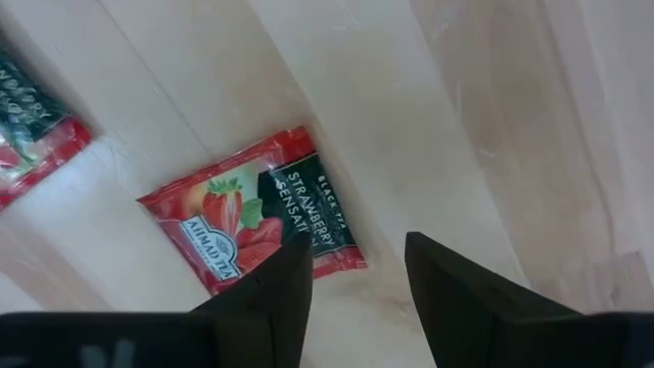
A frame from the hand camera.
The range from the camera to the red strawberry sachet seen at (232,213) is 13.5 cm.
